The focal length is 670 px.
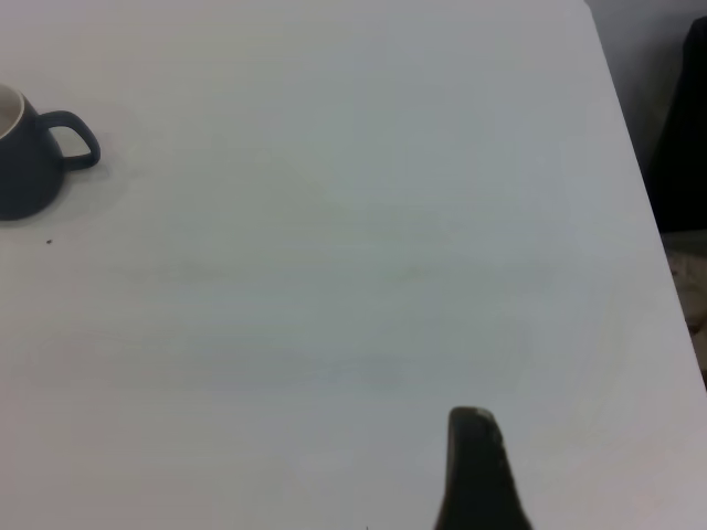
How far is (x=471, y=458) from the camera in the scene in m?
0.105

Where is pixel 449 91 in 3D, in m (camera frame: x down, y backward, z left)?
(-0.174, -0.653, -0.098)

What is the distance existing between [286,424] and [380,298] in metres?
0.124

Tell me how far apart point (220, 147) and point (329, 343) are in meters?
0.221

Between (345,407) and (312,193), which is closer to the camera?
(345,407)

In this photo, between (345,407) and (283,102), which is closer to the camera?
(345,407)

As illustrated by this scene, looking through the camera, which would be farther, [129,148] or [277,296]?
[129,148]

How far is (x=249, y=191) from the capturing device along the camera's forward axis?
58.9cm

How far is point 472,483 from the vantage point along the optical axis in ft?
0.320

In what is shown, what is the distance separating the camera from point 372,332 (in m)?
0.520

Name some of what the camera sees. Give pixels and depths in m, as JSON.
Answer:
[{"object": "grey cup", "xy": [22, 167], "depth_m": 0.533}]

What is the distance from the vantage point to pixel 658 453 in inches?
18.73

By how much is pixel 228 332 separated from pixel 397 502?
178mm

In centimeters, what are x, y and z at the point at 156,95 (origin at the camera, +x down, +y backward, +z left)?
(-16.8, -64.6, 18.2)

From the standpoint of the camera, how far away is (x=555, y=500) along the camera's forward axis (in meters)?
0.458

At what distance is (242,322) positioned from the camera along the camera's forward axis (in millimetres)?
524

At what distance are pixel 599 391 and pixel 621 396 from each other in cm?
1.6

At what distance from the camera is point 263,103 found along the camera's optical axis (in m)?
0.642
